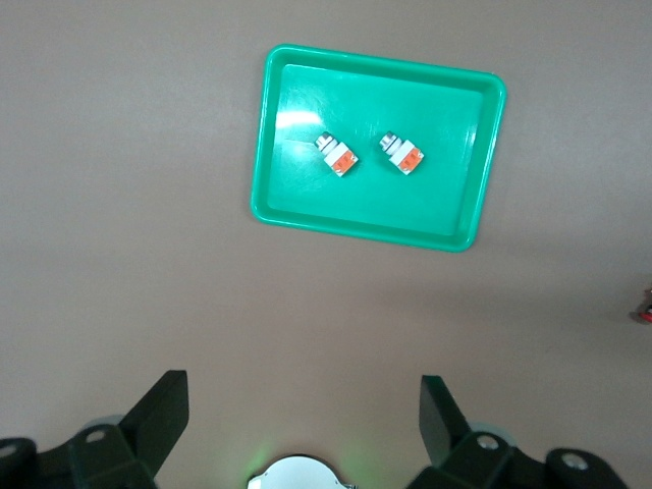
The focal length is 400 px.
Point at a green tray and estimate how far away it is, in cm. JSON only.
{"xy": [357, 97], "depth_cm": 57.1}
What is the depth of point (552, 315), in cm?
62.6
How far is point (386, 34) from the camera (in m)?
0.552
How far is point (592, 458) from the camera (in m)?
0.096
